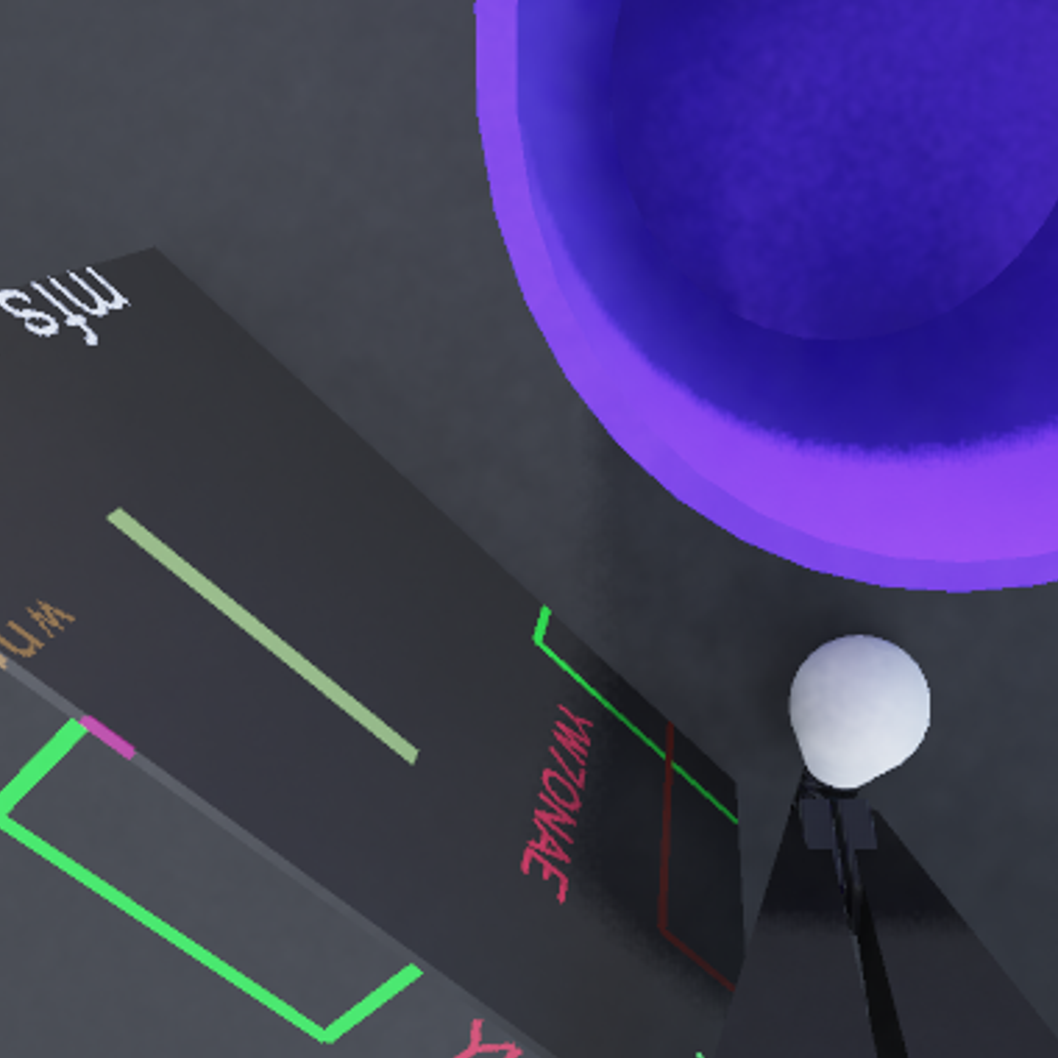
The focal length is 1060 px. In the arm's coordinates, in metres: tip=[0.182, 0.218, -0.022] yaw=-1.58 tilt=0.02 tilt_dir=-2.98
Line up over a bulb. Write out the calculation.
Bulb: at (856, 714)
Spot straight below the gripper: (818, 745)
Gap right in the image: about 0.006 m
Gap up in the image: about 0.009 m
Image right, in the arm's axes = (cos(yaw), sin(yaw)) = (cos(-1.58), sin(-1.58)) = (-0.009, -1.000)
Image up, in the arm's axes = (-sin(yaw), cos(yaw)) = (1.000, -0.009)
Move = gap right * image right + gap up * image up = 0.006 * (-0.009, -1.000) + 0.009 * (1.000, -0.009) = (0.009, -0.006) m
New position = tip + move = (0.182, 0.218) + (0.009, -0.006) = (0.191, 0.212) m
Length of the move = sqrt(0.009^2 + (-0.006)^2) = 0.011 m
Already lined up (within 0.02 m)? 0.011 < 0.02, so yes
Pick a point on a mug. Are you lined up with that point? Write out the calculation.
Mug: at (1009, 229)
Spot straight below the gripper: (818, 745)
Gap right in the image: about 0.029 m
Gap up in the image: about 0.089 m
Image right, in the arm's axes = (cos(yaw), sin(yaw)) = (cos(-1.58), sin(-1.58)) = (-0.009, -1.000)
Image up, in the arm's axes = (-sin(yaw), cos(yaw)) = (1.000, -0.009)
Move = gap right * image right + gap up * image up = 0.029 * (-0.009, -1.000) + 0.089 * (1.000, -0.009) = (0.089, -0.030) m
New position = tip + move = (0.182, 0.218) + (0.089, -0.030) = (0.271, 0.188) m
Length of the move = sqrt(0.089^2 + (-0.030)^2) = 0.094 m
Lined up (within 0.02 m)? 0.094 >= 0.02, so no
